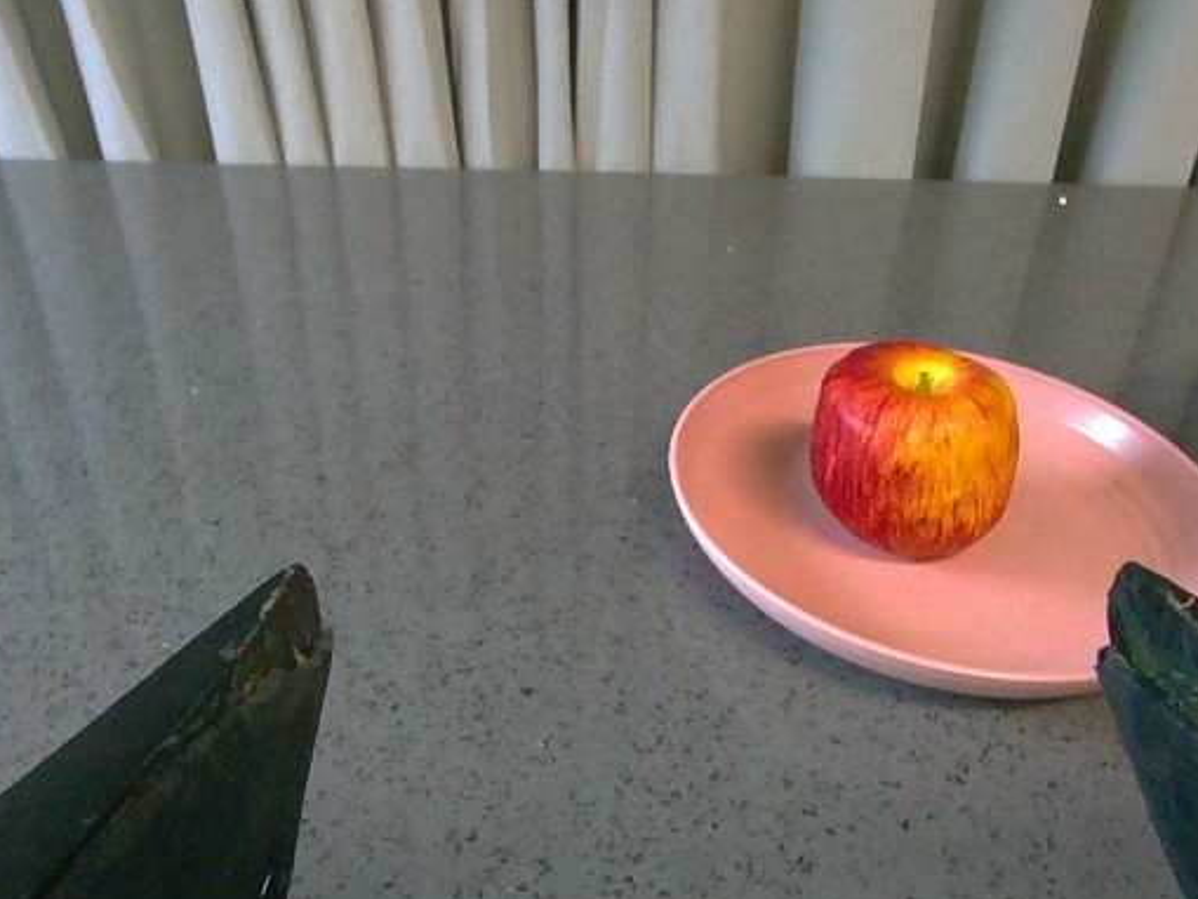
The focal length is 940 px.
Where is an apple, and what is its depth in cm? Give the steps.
Pixel: (914, 450)
Edge pixels: (812, 425), (1016, 476)
Span in pixels = √((1016 − 812)² + (476 − 425)²) = 210 px
Actual span ≈ 6.8 cm
Distance = focal length × actual span / span in pixels = 940 × 6.8 / 210 = 30.4 cm
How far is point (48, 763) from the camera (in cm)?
6.9
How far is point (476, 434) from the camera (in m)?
0.405
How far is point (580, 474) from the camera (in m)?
0.380
